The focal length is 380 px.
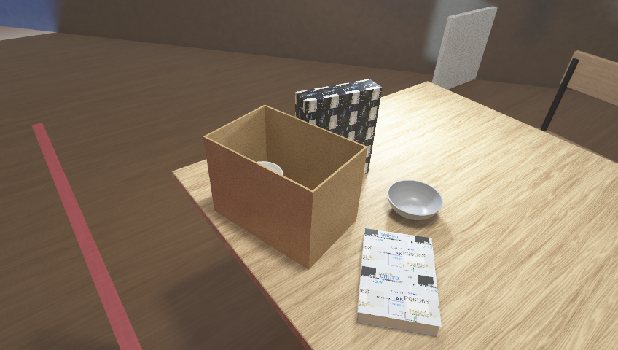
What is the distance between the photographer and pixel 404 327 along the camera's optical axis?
28.71 inches

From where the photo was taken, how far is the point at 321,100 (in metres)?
0.905

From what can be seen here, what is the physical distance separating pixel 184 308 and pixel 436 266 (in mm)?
1112

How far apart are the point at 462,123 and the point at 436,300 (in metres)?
0.828

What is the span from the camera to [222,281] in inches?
65.86

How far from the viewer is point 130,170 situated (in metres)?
2.272

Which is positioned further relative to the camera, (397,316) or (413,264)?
(413,264)

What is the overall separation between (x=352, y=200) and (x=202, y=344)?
3.107ft

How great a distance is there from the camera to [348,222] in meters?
0.927

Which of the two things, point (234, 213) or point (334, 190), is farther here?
point (234, 213)

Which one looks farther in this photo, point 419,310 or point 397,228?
point 397,228

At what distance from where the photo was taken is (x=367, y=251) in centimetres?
84.1

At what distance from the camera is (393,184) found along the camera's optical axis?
1015mm

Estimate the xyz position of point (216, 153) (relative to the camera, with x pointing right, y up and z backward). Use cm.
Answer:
(-20.4, 4.7, -84.4)

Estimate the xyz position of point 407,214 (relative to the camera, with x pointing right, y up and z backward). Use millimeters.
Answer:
(237, -94, -931)

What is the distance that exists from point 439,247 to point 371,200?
0.697ft

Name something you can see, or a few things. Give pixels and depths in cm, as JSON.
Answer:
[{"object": "bowl", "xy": [414, 199], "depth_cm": 103.1}, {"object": "book", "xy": [398, 283], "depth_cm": 77.7}]

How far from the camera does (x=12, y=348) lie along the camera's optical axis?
140.8 cm
